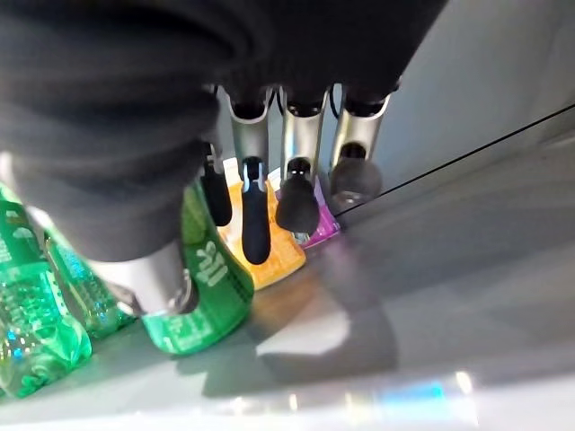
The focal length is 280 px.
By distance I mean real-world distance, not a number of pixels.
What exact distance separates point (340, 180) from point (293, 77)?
0.051 meters

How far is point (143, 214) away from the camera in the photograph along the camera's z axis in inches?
2.43

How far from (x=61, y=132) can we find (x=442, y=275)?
9.6 cm

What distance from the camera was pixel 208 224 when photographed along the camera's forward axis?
0.108 metres

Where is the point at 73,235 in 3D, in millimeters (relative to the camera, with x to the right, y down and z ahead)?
(-44, 1, 62)

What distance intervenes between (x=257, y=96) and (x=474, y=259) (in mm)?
93

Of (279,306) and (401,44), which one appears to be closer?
(401,44)

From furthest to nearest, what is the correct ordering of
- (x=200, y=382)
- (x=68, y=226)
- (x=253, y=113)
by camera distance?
(x=253, y=113), (x=200, y=382), (x=68, y=226)

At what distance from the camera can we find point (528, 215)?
97 millimetres

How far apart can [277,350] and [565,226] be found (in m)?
0.086

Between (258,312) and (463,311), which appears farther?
(258,312)

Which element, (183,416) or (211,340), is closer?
(183,416)

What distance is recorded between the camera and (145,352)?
0.143 meters

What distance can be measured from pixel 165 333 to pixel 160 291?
32 millimetres

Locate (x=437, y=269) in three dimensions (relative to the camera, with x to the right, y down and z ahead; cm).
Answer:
(5.1, 1.3, 8.8)

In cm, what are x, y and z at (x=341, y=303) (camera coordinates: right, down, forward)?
(2.3, 2.5, 9.8)

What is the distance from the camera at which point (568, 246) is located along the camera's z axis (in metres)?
0.066

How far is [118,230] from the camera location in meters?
0.062

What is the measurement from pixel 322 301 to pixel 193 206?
6.0 cm

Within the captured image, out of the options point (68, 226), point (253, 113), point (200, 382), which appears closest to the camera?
point (68, 226)

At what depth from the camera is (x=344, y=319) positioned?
8.5 cm

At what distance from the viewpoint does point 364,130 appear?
0.374ft

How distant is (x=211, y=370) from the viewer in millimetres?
89
